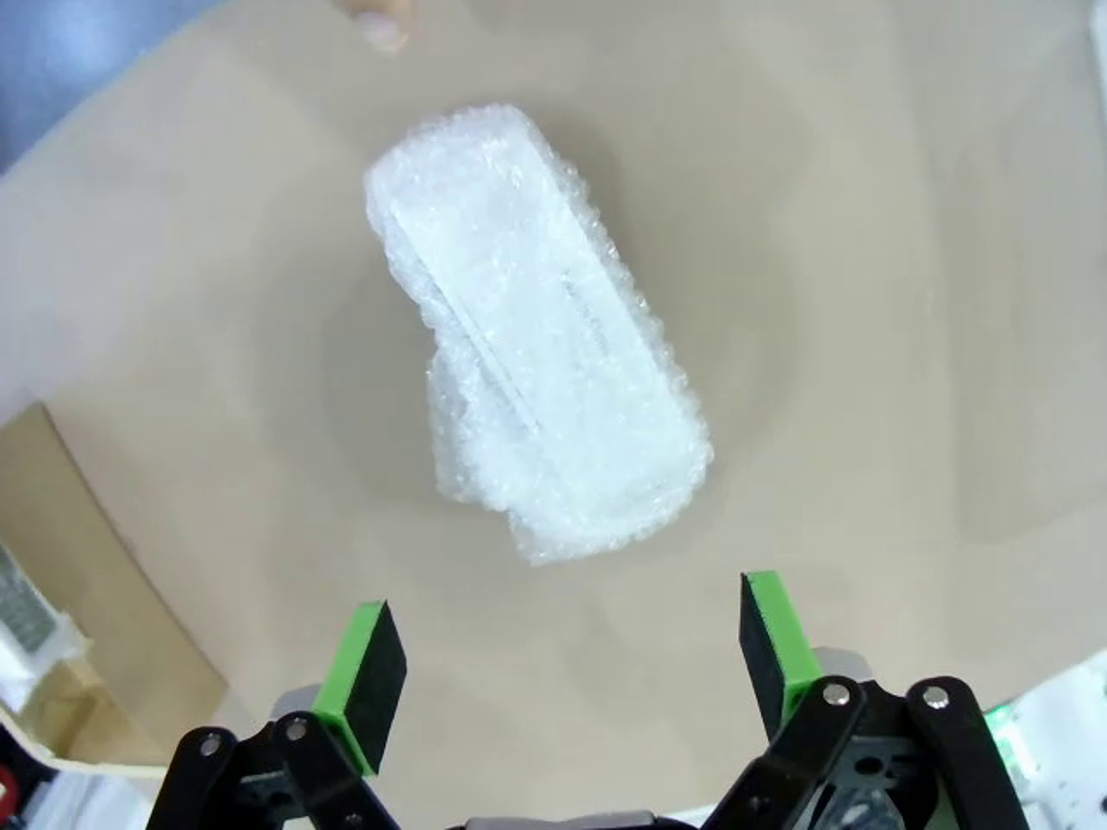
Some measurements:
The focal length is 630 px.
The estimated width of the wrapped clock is 7.6 centimeters.
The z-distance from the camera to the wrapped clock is 19.6 centimeters.
